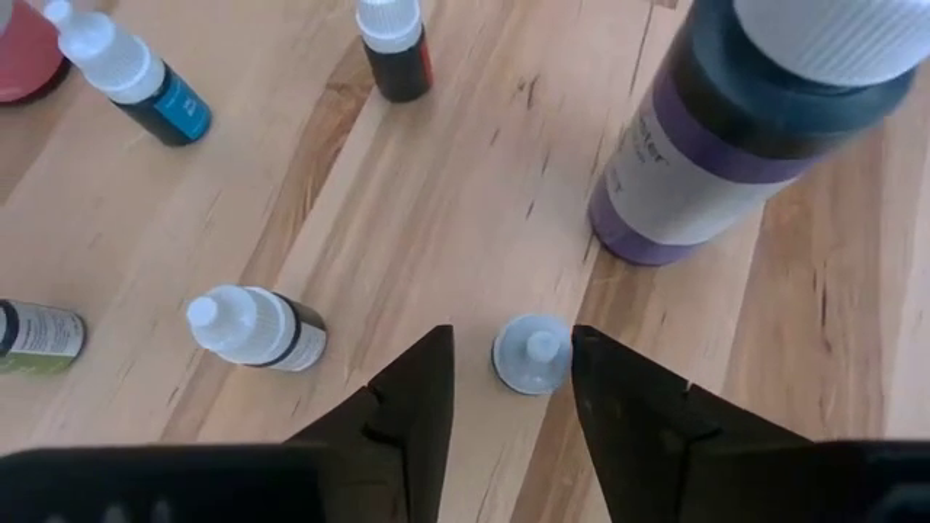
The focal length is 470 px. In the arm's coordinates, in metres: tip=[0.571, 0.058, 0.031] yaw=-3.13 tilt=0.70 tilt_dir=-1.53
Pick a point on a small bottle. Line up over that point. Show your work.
Small bottle: at (253, 327)
Spot straight below the gripper: (512, 359)
Gap right in the picture ≈ -0.056 m
Gap up in the picture ≈ 0.001 m
Picture right, in the arm's axes = (cos(yaw), sin(yaw)) = (cos(-3.13), sin(-3.13)) = (-1.000, -0.012)
Picture up, in the arm's axes = (-sin(yaw), cos(yaw)) = (0.012, -1.000)
Move = gap right × picture right + gap up × picture up = -0.056 × (-1.000, -0.012) + 0.001 × (0.012, -1.000) = (0.056, 0.000) m
New position = tip + move = (0.571, 0.058) + (0.056, 0.000) = (0.627, 0.058) m
Distance to move = √(0.056² + 0.000²) = 0.056 m
Lined up before moving (within 0.02 m)? 0.056 ≥ 0.02, so no
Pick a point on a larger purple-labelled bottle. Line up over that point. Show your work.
Larger purple-labelled bottle: at (786, 71)
Spot straight below the gripper: (512, 359)
Gap right in the picture ≈ 0.034 m
Gap up in the picture ≈ 0.028 m
Picture right, in the arm's axes = (cos(yaw), sin(yaw)) = (cos(-3.13), sin(-3.13)) = (-1.000, -0.012)
Picture up, in the arm's axes = (-sin(yaw), cos(yaw)) = (0.012, -1.000)
Move = gap right × picture right + gap up × picture up = 0.034 × (-1.000, -0.012) + 0.028 × (0.012, -1.000) = (-0.034, -0.028) m
New position = tip + move = (0.571, 0.058) + (-0.034, -0.028) = (0.537, 0.030) m
Distance to move = √((-0.034)² + (-0.028)²) = 0.044 m
Lined up before moving (within 0.02 m)? 0.044 ≥ 0.02, so no
